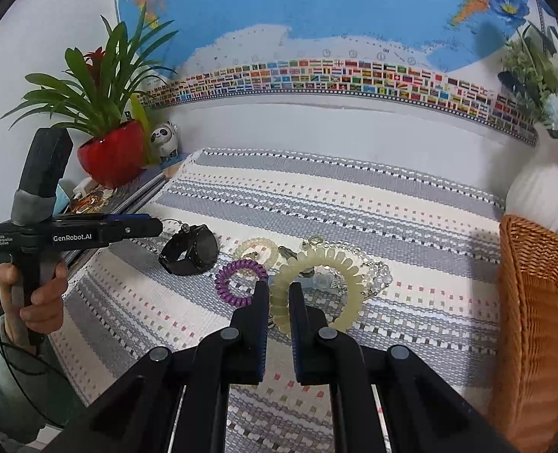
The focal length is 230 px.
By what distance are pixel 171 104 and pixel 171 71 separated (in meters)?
0.087

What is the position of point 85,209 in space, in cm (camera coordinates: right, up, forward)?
(-38.8, 3.6, 34.6)

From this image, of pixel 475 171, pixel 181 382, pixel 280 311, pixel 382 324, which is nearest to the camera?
pixel 181 382

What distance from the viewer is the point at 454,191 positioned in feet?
0.945

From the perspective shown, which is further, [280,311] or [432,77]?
[432,77]

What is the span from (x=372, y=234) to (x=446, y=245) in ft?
0.325

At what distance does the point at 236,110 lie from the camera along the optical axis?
0.408 metres

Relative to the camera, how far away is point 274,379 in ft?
0.526

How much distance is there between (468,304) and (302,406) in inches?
7.56

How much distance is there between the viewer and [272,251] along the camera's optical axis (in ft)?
0.869

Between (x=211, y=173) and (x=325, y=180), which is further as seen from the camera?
(x=211, y=173)

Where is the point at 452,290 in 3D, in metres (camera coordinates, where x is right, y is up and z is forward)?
(0.183, -0.067, 0.189)

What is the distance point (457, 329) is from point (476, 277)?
0.252 feet

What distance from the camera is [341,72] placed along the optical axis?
285mm

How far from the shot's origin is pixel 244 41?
0.301 meters

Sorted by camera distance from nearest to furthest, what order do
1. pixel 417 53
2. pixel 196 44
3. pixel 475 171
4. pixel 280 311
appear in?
pixel 280 311, pixel 417 53, pixel 475 171, pixel 196 44

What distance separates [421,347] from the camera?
0.156m

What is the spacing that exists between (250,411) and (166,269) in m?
0.179

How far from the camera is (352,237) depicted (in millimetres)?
267

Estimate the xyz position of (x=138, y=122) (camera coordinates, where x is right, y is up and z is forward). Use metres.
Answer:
(-0.283, 0.209, 0.371)

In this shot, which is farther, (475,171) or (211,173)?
(211,173)

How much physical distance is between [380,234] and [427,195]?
118mm

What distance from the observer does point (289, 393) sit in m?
0.150
